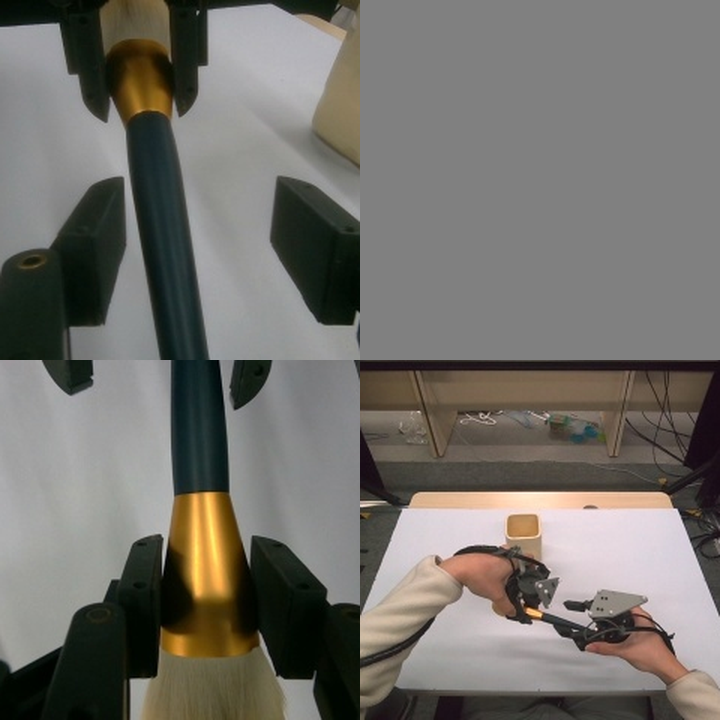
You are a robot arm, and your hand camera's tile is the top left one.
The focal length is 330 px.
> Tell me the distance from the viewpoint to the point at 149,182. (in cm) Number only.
9.6
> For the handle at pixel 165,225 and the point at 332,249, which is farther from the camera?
handle at pixel 165,225
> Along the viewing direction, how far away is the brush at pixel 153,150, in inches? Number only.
3.9
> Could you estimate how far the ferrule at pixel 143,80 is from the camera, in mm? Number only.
116
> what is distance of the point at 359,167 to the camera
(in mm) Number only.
268
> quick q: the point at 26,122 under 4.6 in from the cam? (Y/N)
N
